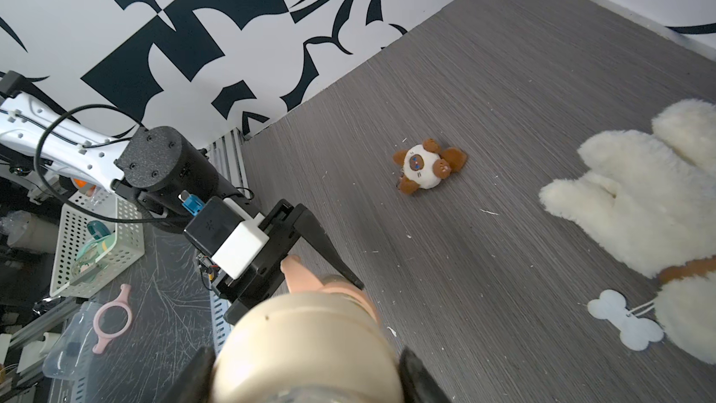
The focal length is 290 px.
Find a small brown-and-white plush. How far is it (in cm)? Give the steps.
Position in the image: (428, 164)
Edge pixels: (403, 174), (461, 150)
Size in pixels = √((461 − 403)² + (174 − 150)²) = 63 px
Actual size ≈ 10.1 cm
Depth = focal length × actual size / size in pixels = 290 × 10.1 / 63 = 46.5 cm
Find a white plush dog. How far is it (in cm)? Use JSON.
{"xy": [653, 203], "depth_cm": 26.9}
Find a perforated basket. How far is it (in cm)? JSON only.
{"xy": [127, 249], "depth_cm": 67.6}
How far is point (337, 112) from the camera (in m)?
0.645
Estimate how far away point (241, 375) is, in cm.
7.3
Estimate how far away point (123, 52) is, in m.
0.572
